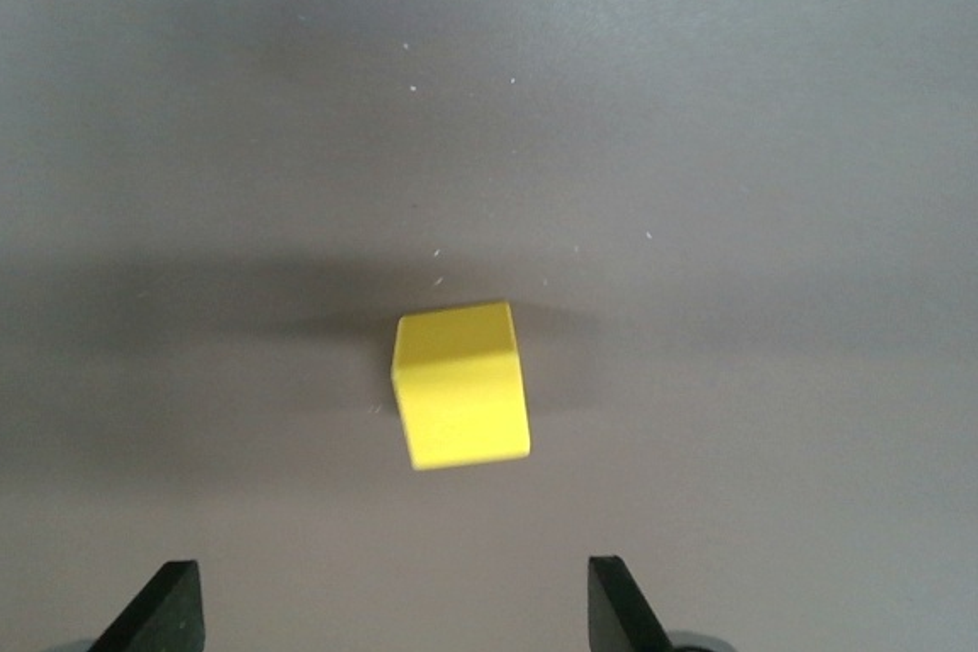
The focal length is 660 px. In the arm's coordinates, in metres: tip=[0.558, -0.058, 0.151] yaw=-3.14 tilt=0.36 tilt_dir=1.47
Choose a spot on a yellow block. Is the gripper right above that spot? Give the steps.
Yellow block: pixel (459, 387)
Going straight down, the gripper lands at: (419, 343)
Error right in the picture ≈ 0.016 m
Error up in the picture ≈ -0.013 m
Picture right, in the arm's axes = (cos(yaw), sin(yaw)) = (cos(-3.14), sin(-3.14)) = (-1.000, -0.002)
Picture up, in the arm's axes = (-sin(yaw), cos(yaw)) = (0.002, -1.000)
Move = error right * picture right + error up * picture up = 0.016 * (-1.000, -0.002) + (-0.013) * (0.002, -1.000) = (-0.016, 0.013) m
Goal = tip + move = (0.558, -0.058) + (-0.016, 0.013) = (0.542, -0.045) m
Length of the move = sqrt((-0.016)^2 + 0.013^2) = 0.021 m
Lined up (within 0.02 m)? 0.021 >= 0.02, so no
